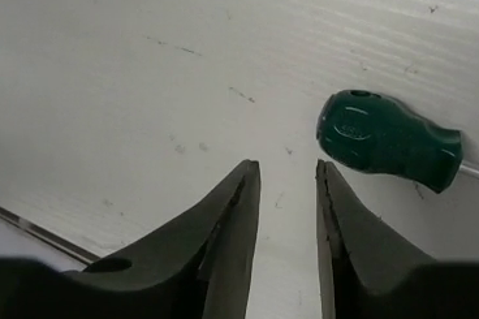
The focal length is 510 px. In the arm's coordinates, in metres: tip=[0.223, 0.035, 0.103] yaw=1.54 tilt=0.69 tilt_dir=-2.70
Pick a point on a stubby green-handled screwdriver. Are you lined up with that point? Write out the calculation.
Stubby green-handled screwdriver: pixel (370, 133)
Going straight down, the gripper lands at: (352, 113)
Error right in the picture ≈ 0.008 m
Error up in the picture ≈ -0.007 m
Picture right, in the arm's axes = (cos(yaw), sin(yaw)) = (cos(1.54), sin(1.54)) = (0.031, 1.000)
Picture up, in the arm's axes = (-sin(yaw), cos(yaw)) = (-1.000, 0.031)
Move = error right · picture right + error up · picture up = 0.008 · (0.031, 1.000) + (-0.007) · (-1.000, 0.031) = (0.007, 0.008) m
Goal = tip + move = (0.223, 0.035) + (0.007, 0.008) = (0.230, 0.043) m
Length of the move = √(0.007² + 0.008²) = 0.011 m
Lined up (within 0.02 m)? 0.011 < 0.02, so yes
